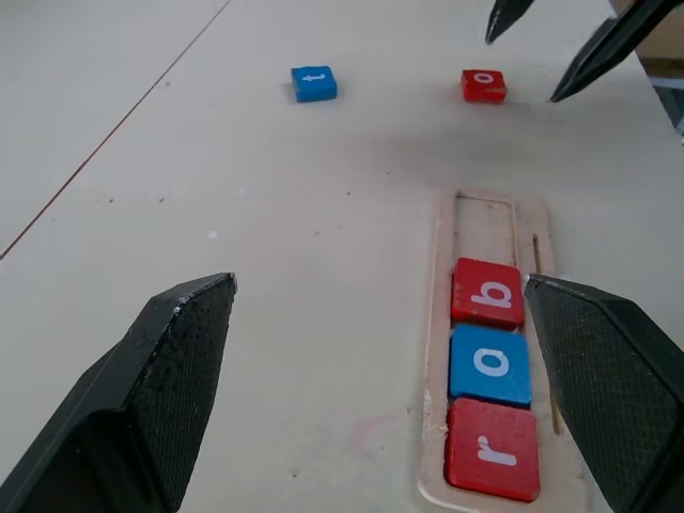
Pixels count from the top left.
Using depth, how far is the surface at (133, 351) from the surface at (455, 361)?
Approximately 13.7 centimetres
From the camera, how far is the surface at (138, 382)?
Approximately 6.0 centimetres
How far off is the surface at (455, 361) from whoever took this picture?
Approximately 17.3 centimetres
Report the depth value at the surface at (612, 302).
Approximately 7.6 centimetres
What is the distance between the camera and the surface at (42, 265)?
Approximately 20.5 centimetres
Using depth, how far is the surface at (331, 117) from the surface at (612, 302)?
Approximately 24.5 centimetres
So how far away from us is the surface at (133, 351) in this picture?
Approximately 6.5 centimetres
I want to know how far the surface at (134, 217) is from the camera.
Approximately 22.7 centimetres
